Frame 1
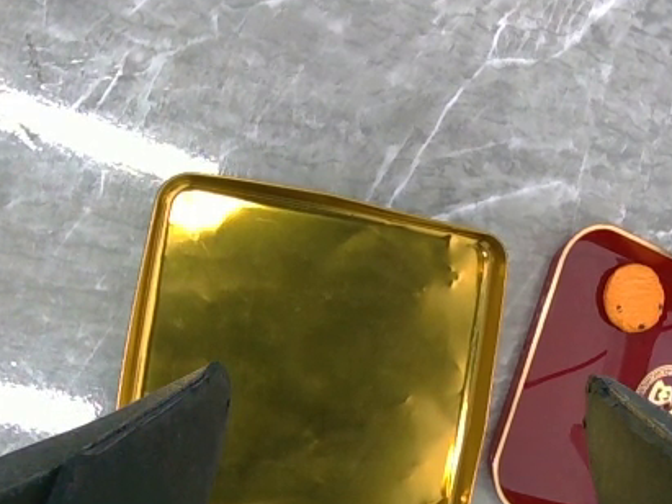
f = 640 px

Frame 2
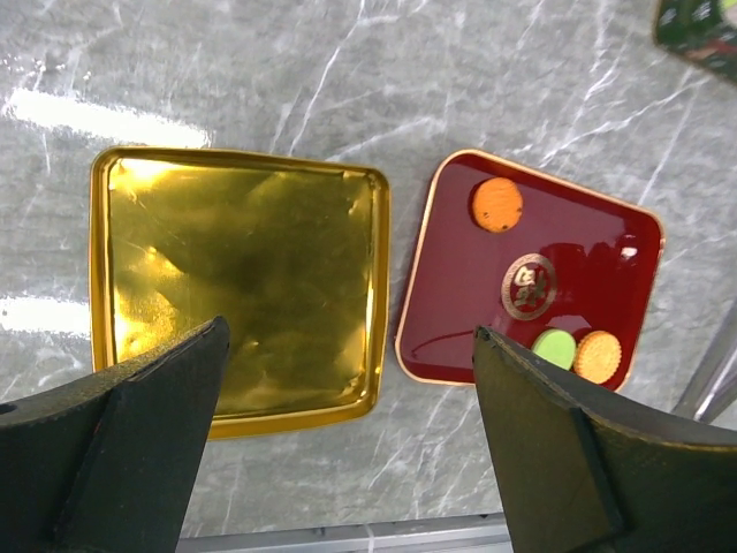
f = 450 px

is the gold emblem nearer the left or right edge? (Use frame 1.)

right

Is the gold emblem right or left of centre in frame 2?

right

